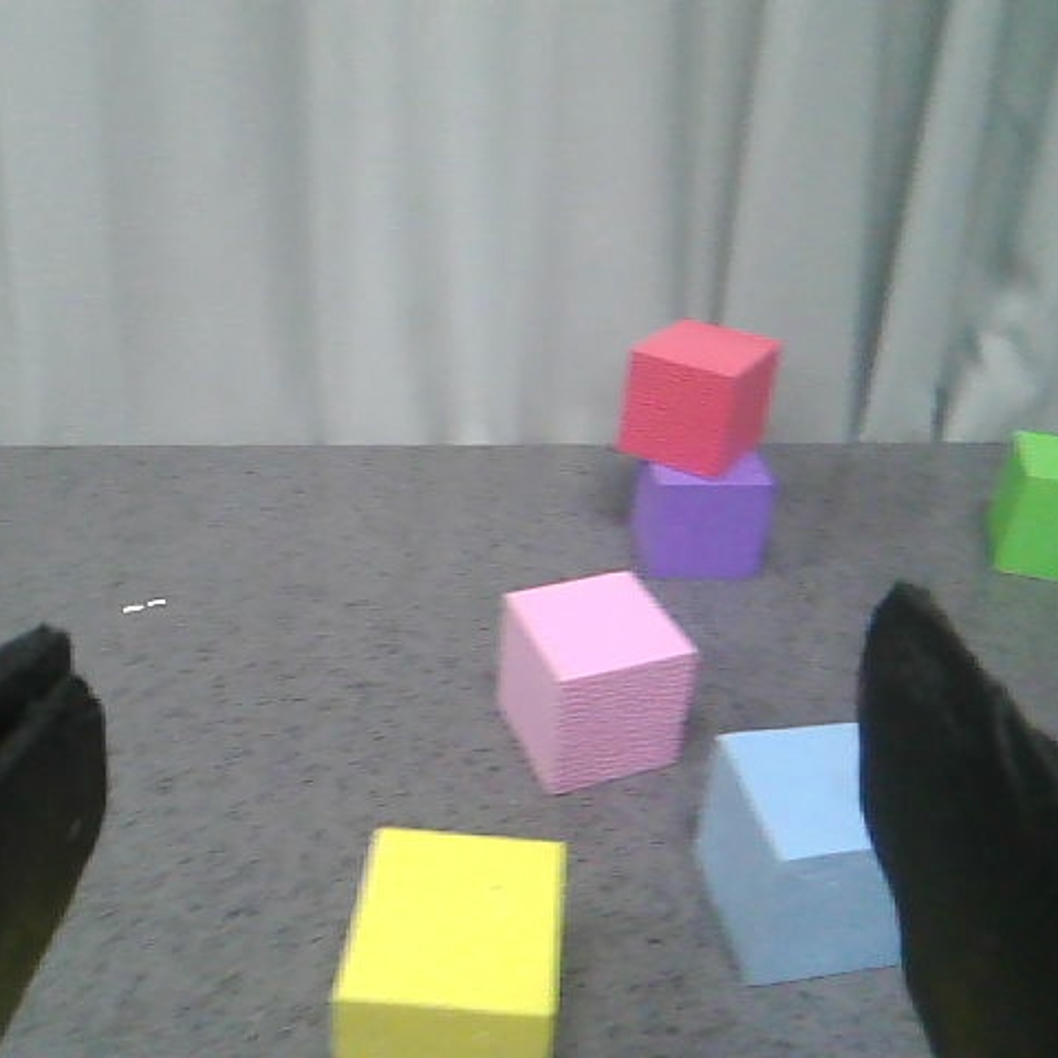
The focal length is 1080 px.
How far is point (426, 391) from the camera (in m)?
0.705
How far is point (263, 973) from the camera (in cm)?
36.8
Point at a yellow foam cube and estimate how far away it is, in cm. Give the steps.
Position in the image: (450, 959)
Edges: (346, 941), (559, 955)
Size in the image = sqrt((559 - 346)**2 + (955 - 941)**2) = 213 px
Physical size ~ 6.0 cm
Depth = focal length * physical size / size in the image = 1080 * 6.0 / 213 = 30.4 cm
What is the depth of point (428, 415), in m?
0.713
